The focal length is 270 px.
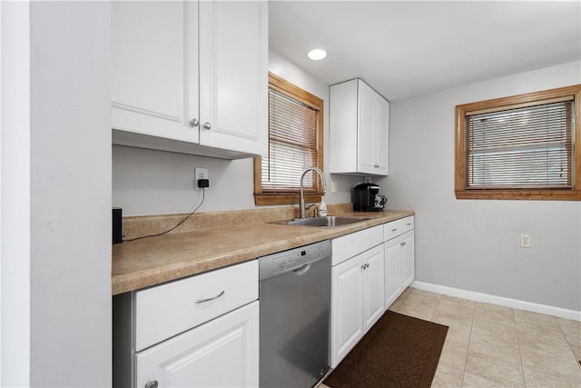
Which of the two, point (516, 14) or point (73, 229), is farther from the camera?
point (516, 14)

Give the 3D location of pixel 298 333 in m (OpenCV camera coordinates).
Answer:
(0.04, 0.66, 1.29)

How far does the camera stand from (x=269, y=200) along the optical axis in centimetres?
210

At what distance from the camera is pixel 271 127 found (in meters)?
2.17

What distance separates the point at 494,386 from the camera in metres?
1.56

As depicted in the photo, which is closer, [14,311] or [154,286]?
[14,311]

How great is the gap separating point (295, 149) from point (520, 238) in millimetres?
2309

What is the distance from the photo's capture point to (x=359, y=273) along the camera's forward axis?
186 cm

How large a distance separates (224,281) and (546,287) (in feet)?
9.97

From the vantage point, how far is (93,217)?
1.72 ft

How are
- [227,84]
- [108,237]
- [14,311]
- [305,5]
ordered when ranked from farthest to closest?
[305,5] → [227,84] → [108,237] → [14,311]

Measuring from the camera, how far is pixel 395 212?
117 inches

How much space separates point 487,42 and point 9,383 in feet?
9.54

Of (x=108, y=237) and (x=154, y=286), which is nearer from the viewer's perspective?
(x=108, y=237)

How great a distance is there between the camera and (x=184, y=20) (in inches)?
44.3

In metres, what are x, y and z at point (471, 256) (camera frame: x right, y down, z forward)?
(1.89, 0.65, 2.85)

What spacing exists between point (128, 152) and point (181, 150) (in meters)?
0.24

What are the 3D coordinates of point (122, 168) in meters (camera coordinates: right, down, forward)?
(-0.78, -0.12, 1.27)

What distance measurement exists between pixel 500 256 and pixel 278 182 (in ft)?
7.68

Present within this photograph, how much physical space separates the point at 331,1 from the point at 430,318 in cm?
255

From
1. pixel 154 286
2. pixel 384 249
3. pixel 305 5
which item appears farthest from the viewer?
pixel 384 249

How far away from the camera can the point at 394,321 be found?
233 cm

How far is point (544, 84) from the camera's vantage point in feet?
8.15
